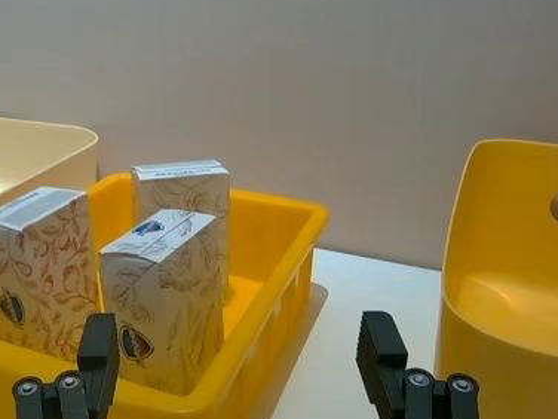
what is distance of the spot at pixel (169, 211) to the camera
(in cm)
About 31.0 cm
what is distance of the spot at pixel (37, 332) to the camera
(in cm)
About 30.4 cm
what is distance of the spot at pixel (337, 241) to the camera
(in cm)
About 53.1 cm
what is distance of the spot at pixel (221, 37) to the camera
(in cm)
About 49.3 cm
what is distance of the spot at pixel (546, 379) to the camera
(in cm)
About 19.9 cm
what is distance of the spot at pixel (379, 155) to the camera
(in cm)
About 49.3 cm
